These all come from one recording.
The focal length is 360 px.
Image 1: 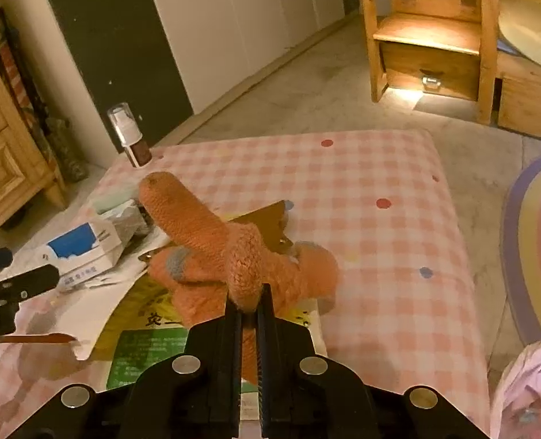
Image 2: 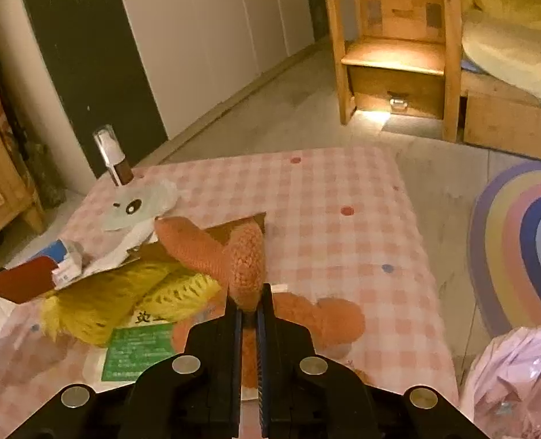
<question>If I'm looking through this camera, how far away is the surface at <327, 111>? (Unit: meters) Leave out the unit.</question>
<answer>1.560</answer>
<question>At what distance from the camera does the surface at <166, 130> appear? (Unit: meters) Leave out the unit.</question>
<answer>1.425</answer>
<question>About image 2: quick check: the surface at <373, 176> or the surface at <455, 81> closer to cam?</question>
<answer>surface at <373, 176></answer>
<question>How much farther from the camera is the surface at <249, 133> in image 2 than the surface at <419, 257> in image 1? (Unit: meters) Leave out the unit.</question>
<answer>1.221</answer>
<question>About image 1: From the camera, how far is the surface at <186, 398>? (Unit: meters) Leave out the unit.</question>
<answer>0.072</answer>
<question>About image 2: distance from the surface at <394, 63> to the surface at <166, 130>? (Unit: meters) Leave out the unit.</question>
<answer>0.960</answer>
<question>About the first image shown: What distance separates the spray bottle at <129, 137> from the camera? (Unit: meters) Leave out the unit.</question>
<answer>0.454</answer>
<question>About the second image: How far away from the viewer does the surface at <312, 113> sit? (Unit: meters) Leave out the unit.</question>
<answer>1.566</answer>
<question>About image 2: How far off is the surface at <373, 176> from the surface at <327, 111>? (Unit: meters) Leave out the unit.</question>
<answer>1.213</answer>
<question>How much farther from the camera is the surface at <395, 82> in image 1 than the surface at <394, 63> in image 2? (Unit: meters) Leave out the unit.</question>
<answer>0.180</answer>
